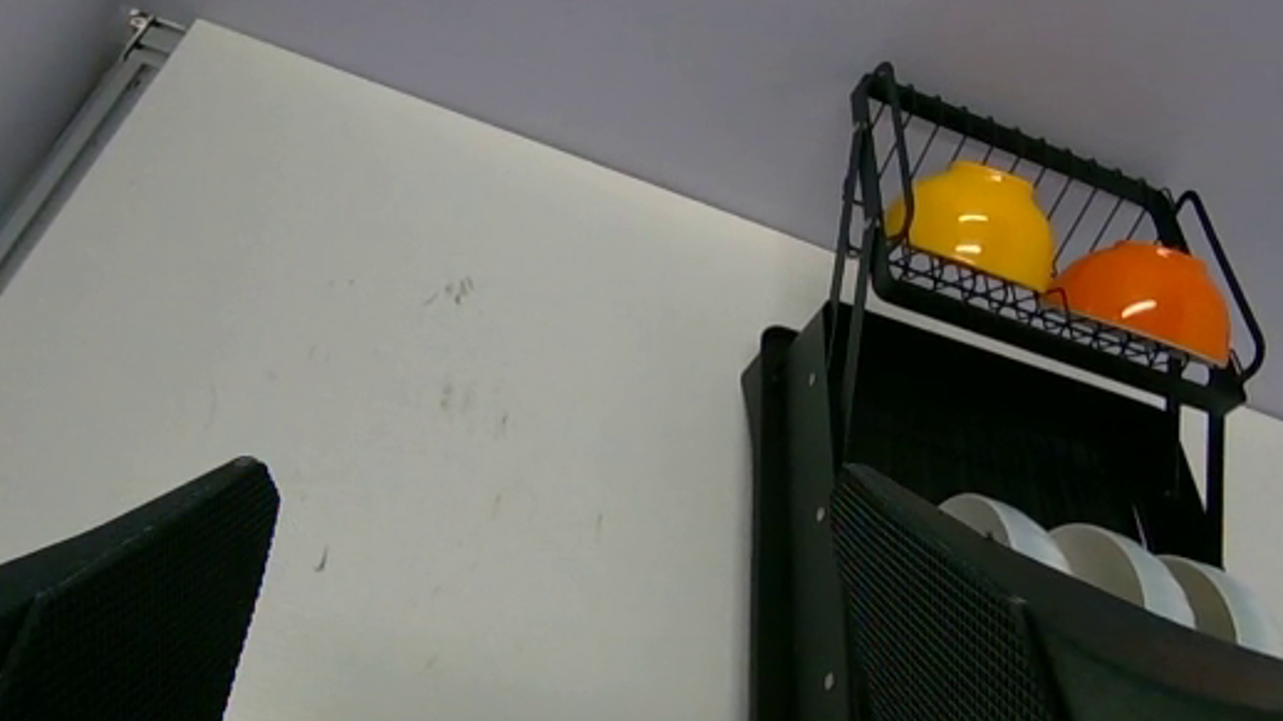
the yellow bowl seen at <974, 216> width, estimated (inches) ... 3.6
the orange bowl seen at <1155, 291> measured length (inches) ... 3.8
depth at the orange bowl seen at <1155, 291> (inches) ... 23.2
